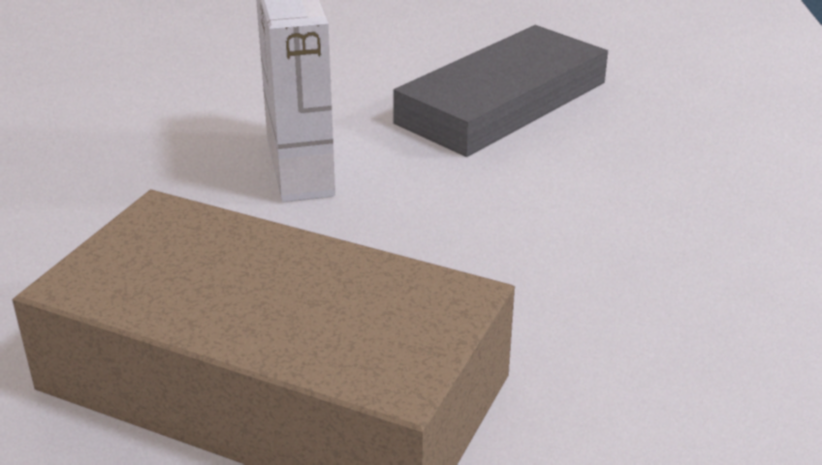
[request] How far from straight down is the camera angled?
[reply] 56°
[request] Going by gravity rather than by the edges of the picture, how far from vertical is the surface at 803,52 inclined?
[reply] 90°
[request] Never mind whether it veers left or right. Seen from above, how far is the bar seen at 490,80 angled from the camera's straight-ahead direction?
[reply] 44°
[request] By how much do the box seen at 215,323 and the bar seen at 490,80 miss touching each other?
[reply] 3.7 in
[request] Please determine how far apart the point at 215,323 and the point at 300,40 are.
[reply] 3.9 in
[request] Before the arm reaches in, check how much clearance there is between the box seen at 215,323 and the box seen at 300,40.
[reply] 1.8 in
